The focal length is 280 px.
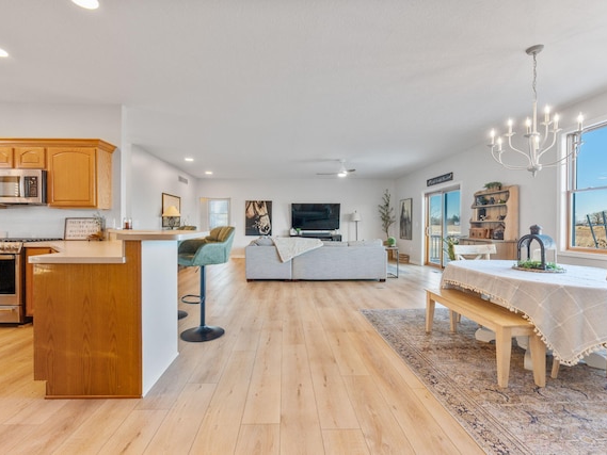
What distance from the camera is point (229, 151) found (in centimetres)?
573

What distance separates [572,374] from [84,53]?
4563mm

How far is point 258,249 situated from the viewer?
519 cm

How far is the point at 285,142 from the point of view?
5.11 m

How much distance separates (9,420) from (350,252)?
14.8 ft

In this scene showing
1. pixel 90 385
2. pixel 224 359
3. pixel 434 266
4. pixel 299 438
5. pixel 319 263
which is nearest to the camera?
pixel 299 438

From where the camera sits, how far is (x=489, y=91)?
3167 millimetres

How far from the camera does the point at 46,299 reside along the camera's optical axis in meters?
1.68

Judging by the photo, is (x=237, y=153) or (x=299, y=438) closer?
(x=299, y=438)

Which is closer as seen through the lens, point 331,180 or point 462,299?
point 462,299

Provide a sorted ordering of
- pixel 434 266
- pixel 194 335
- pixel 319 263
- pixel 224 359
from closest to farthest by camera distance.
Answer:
pixel 224 359
pixel 194 335
pixel 319 263
pixel 434 266

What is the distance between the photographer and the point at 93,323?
1.70 meters

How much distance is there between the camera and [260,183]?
29.5 feet

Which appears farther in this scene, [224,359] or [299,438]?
[224,359]

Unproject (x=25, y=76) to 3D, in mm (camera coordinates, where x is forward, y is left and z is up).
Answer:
(2738, 2757, 1498)

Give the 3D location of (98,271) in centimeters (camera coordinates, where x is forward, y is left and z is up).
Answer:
(170, 125, -27)

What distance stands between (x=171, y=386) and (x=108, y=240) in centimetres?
229

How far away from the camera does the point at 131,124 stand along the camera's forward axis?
4068 mm

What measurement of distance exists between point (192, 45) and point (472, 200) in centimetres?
530

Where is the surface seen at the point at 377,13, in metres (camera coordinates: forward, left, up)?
(1.97, -0.50, 1.48)

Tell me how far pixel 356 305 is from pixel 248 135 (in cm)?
318

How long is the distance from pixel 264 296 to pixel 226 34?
10.5 ft

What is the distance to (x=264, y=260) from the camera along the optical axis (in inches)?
204
